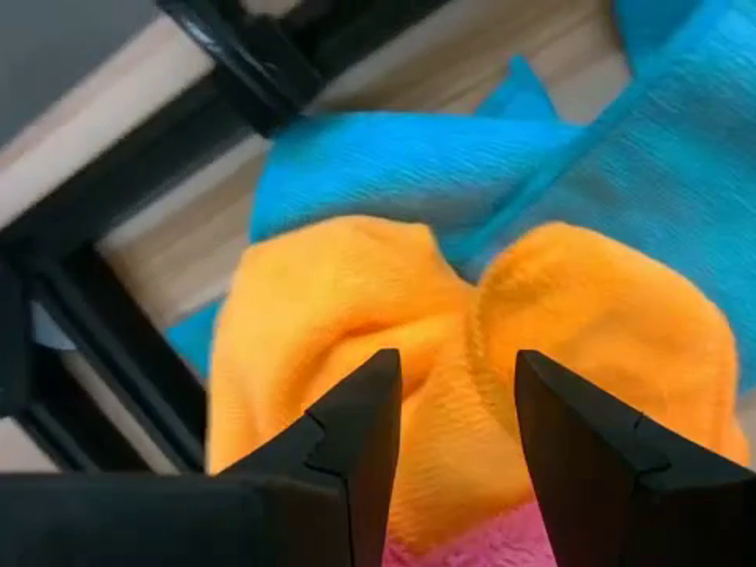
The gripper is lined up with the orange towel at column 348, row 289 once it moves 29 millimeters left and 9 millimeters up.
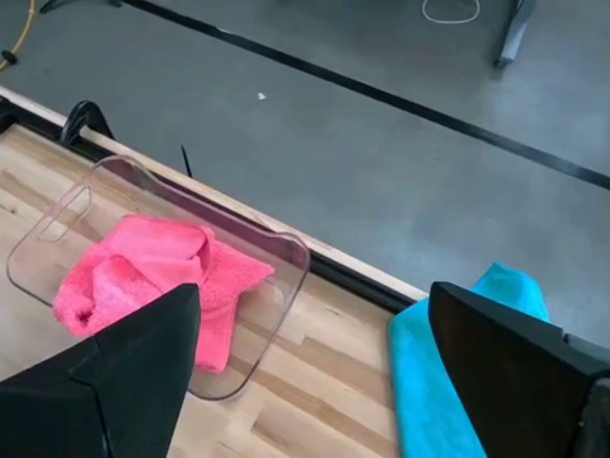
The gripper is lined up with the teal towel at column 435, row 430 once it moves 143 millimeters right and 273 millimeters down.
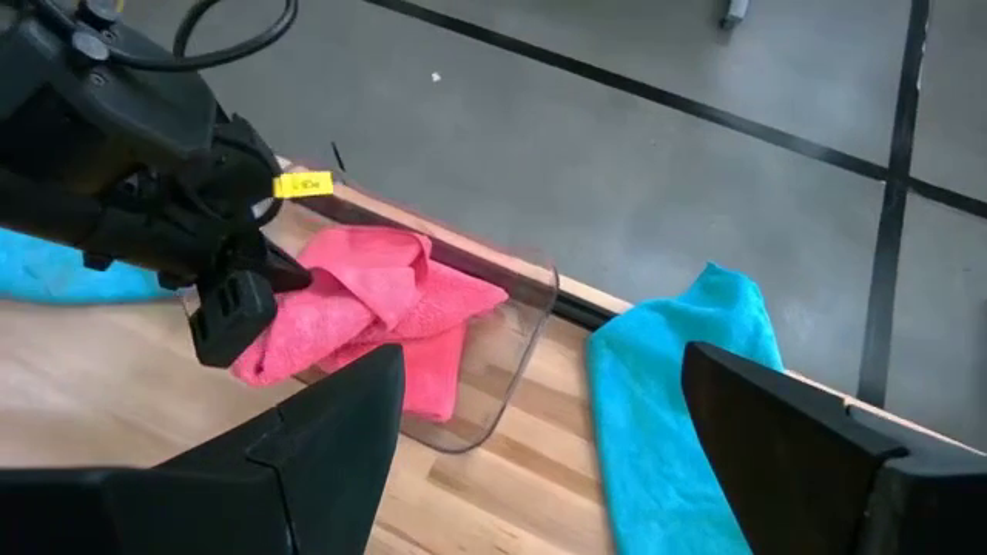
The gripper is lined up with the teal towel at column 673, row 518 once it moves 128 millimeters right and 270 millimeters down.
